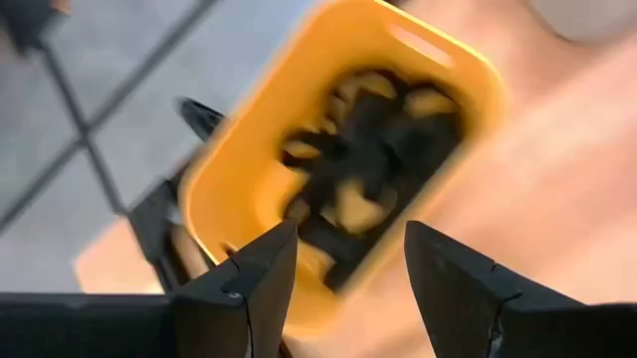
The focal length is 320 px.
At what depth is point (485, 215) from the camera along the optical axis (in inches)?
9.28

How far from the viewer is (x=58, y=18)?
1.88m

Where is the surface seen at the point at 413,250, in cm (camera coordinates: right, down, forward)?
(2.7, 2.0, 9.6)

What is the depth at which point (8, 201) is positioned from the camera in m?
1.79

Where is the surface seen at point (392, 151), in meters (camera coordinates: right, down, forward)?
(0.050, -0.022, 0.226)

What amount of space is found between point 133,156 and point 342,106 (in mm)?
1544

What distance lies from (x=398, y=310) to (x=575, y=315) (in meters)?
0.22

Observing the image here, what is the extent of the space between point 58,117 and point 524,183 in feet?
7.28

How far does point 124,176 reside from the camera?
4.951 ft

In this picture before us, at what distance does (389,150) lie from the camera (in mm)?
228

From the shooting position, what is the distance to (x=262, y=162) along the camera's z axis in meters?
0.27

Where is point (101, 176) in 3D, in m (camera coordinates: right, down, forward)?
(-1.080, -0.030, 1.567)

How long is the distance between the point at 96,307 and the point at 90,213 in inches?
74.16

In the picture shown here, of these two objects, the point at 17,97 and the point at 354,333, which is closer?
the point at 354,333

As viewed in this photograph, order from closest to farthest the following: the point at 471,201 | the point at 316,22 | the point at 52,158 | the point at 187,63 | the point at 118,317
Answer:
1. the point at 118,317
2. the point at 316,22
3. the point at 471,201
4. the point at 187,63
5. the point at 52,158

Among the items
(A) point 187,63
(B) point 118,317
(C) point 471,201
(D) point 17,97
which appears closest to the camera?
(B) point 118,317

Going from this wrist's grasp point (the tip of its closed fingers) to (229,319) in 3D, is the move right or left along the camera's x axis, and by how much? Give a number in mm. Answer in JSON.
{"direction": "left", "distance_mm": 25}

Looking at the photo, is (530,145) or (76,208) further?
(76,208)

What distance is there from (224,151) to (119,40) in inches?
74.07

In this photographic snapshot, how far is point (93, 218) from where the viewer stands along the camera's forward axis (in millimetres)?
1545

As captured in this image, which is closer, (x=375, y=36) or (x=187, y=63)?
(x=375, y=36)

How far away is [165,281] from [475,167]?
28.5 cm

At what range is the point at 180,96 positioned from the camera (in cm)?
146.6

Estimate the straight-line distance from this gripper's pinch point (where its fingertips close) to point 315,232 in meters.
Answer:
0.15

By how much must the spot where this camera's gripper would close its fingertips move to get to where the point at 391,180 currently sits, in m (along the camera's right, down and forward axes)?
(0.041, -0.021, 0.123)

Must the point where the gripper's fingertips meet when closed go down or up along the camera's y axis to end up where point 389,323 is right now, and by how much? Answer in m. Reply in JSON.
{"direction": "down", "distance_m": 0.090}

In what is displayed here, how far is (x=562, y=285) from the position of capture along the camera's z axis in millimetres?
214
